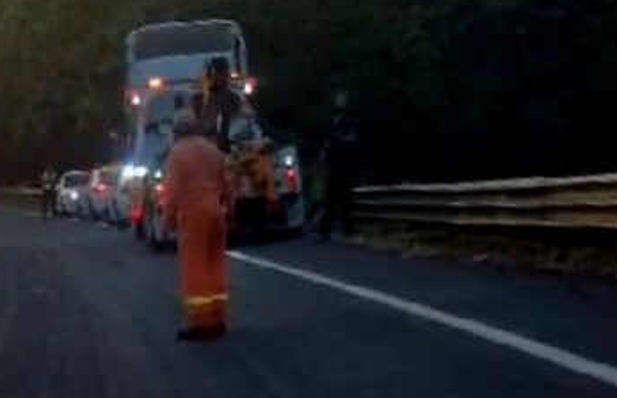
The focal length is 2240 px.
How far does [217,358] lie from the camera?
1455 centimetres

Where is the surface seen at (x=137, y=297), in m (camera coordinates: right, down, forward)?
(-1.67, 0.97, 21.95)

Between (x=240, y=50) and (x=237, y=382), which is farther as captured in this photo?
(x=240, y=50)

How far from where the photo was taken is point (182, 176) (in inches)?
666

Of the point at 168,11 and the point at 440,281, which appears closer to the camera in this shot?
the point at 440,281

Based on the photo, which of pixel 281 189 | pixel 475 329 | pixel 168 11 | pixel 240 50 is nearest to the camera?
pixel 475 329

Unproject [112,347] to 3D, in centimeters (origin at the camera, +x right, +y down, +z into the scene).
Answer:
(-139, 106, 1593)

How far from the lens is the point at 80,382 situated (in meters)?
13.5

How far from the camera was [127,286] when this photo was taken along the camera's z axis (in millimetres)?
24144

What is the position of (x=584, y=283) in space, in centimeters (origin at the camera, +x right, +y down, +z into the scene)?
(240, 73, 1967)

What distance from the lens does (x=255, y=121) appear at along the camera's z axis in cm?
3675

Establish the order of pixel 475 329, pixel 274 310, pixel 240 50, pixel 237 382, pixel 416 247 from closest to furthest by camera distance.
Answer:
1. pixel 237 382
2. pixel 475 329
3. pixel 274 310
4. pixel 416 247
5. pixel 240 50

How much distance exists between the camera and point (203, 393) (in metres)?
12.4

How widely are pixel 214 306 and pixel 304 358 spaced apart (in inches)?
86.4

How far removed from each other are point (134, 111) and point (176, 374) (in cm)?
2797

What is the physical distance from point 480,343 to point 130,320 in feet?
16.6

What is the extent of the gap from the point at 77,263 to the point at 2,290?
19.9 ft

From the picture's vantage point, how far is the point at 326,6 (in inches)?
2712

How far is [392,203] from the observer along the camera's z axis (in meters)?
33.5

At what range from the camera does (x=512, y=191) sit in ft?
84.8

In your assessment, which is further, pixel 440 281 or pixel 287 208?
pixel 287 208

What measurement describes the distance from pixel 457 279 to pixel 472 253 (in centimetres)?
509

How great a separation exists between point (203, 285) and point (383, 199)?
18.1 meters
